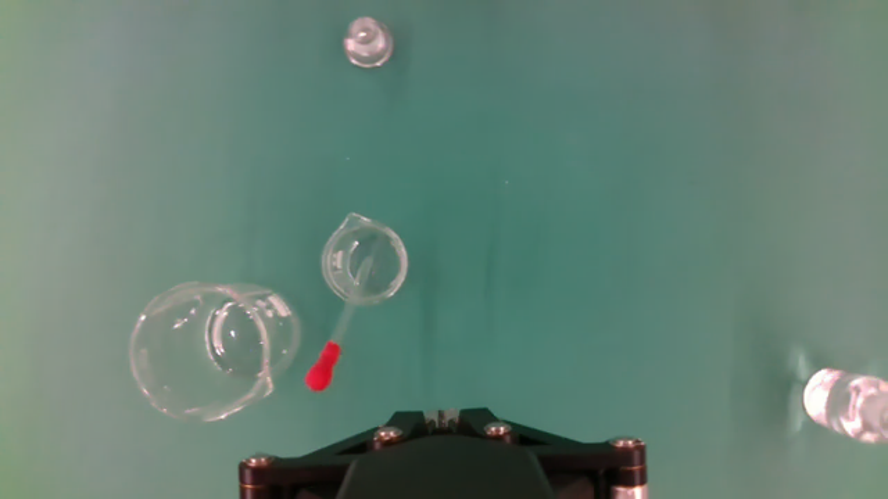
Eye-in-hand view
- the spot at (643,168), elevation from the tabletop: 0 cm.
